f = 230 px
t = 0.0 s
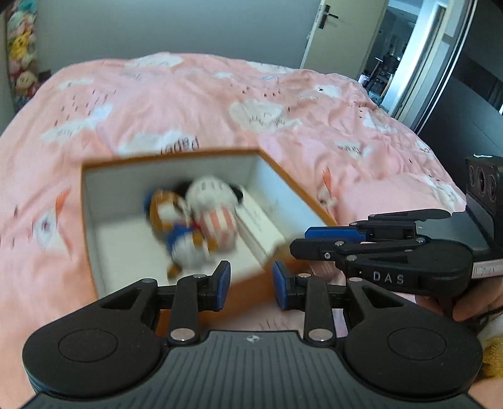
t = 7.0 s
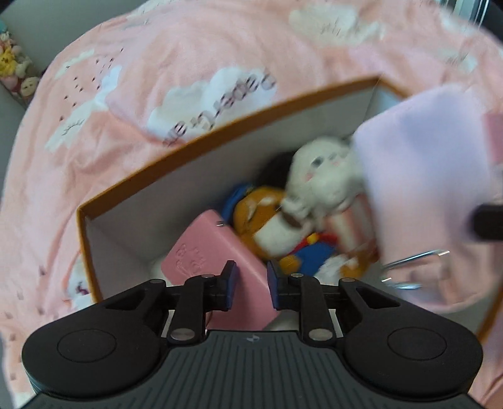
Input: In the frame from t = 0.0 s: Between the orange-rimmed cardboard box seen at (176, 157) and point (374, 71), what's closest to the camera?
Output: orange-rimmed cardboard box seen at (176, 157)
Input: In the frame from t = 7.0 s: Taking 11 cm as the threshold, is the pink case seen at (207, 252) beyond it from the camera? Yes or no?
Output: Yes.
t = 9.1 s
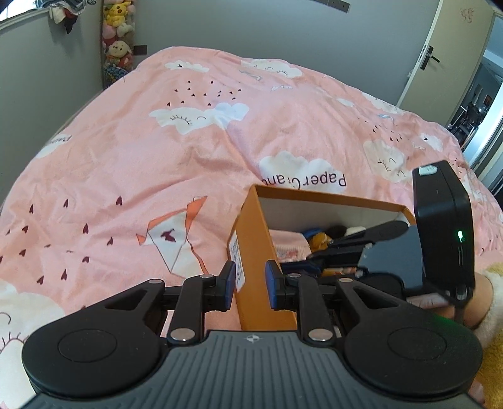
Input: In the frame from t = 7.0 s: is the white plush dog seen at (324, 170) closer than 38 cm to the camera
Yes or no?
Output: Yes.
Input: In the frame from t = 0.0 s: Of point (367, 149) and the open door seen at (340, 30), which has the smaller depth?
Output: point (367, 149)
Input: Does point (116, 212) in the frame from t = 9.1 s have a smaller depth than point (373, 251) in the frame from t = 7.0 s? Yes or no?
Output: No.
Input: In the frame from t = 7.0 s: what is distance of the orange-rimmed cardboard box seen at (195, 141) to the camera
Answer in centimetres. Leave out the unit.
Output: 14.1
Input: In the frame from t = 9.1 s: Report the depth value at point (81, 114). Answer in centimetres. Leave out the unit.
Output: 42.8
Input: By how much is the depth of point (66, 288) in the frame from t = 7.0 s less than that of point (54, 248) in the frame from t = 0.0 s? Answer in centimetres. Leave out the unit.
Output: 3.7
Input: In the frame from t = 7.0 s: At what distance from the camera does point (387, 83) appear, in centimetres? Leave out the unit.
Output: 18.3
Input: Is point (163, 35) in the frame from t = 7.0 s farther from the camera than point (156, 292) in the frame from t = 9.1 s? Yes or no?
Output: Yes.
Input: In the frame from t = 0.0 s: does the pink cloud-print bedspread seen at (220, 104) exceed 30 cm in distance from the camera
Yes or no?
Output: Yes.
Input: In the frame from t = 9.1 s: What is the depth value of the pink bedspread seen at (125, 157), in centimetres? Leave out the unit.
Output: 34.9
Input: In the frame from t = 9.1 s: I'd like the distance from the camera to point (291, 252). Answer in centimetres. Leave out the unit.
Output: 27.3
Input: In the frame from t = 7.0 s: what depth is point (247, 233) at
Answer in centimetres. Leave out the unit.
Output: 17.5
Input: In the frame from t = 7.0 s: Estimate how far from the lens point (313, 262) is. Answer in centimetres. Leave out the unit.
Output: 17.2
